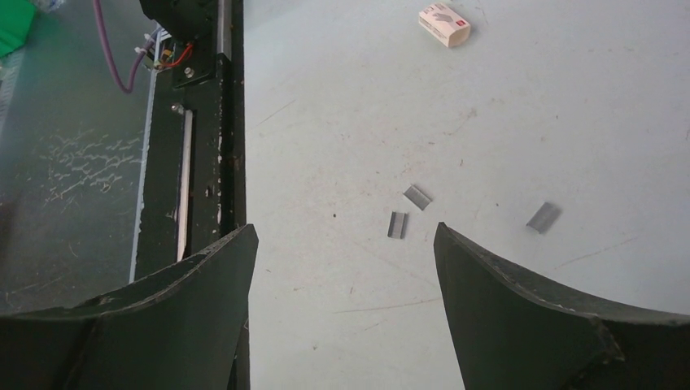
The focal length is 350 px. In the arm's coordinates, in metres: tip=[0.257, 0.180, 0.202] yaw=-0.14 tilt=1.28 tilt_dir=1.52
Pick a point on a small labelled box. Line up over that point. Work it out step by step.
Small labelled box: pixel (449, 28)
Where the gripper would land: (407, 286)
Offset right in the picture ≈ 0.067 m
Offset up in the picture ≈ 0.265 m
Picture right, in the arm's axes = (cos(yaw), sin(yaw)) = (cos(-0.14), sin(-0.14)) = (0.990, -0.140)
Picture up, in the arm's axes = (-sin(yaw), cos(yaw)) = (0.140, 0.990)
Move = offset right × picture right + offset up × picture up = 0.067 × (0.990, -0.140) + 0.265 × (0.140, 0.990) = (0.103, 0.253) m
New position = tip + move = (0.257, 0.180) + (0.103, 0.253) = (0.360, 0.433) m
Length of the move = √(0.103² + 0.253²) = 0.273 m
Lined up before moving (within 0.02 m)? 0.273 ≥ 0.02, so no
